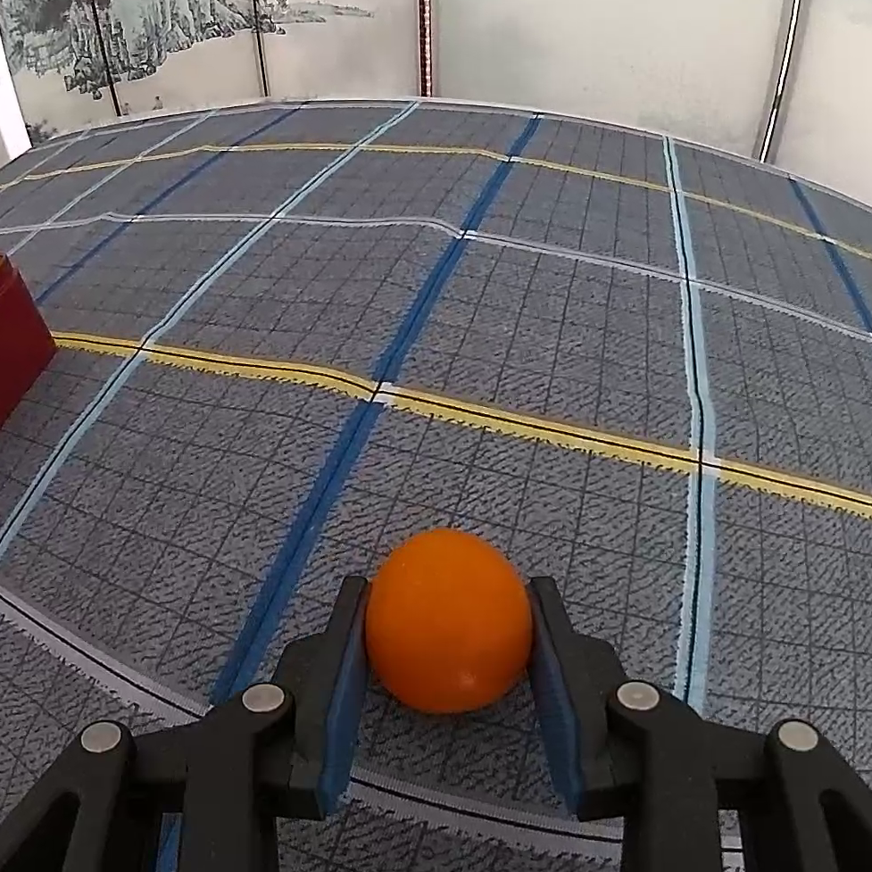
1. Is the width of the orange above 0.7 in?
Yes.
